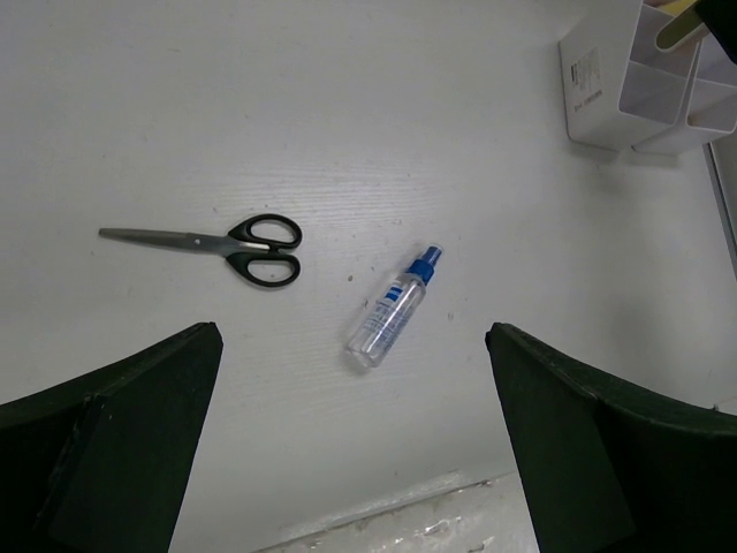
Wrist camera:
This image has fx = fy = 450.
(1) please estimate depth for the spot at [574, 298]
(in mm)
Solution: 507 mm
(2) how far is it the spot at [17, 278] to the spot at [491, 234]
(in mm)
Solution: 416 mm
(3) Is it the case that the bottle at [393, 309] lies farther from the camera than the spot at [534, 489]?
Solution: Yes
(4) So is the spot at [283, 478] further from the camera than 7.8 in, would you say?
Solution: Yes
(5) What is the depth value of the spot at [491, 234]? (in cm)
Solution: 48.0 cm
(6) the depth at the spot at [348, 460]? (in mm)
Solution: 385 mm
